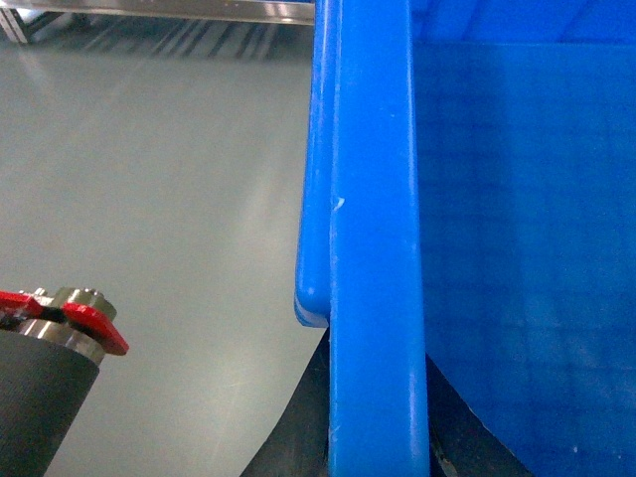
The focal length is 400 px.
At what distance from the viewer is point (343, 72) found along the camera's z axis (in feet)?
0.25

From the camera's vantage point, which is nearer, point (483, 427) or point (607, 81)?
point (483, 427)

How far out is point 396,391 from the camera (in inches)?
2.41

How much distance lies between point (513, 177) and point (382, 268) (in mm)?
212

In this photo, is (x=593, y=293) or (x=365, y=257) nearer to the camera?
(x=365, y=257)

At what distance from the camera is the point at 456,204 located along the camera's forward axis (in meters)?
0.24

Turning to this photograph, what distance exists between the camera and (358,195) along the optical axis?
69 millimetres

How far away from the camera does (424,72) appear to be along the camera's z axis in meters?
0.27

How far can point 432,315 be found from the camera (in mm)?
227

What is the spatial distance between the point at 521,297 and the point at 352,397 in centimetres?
19.5

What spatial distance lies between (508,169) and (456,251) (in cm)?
6.2

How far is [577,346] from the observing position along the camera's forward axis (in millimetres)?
219

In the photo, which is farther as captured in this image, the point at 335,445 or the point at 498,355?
the point at 498,355

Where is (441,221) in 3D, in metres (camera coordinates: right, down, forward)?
(0.068, -0.016, 0.241)

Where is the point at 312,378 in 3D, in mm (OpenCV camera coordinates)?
(-3, 25, 77)

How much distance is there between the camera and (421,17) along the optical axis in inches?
10.23
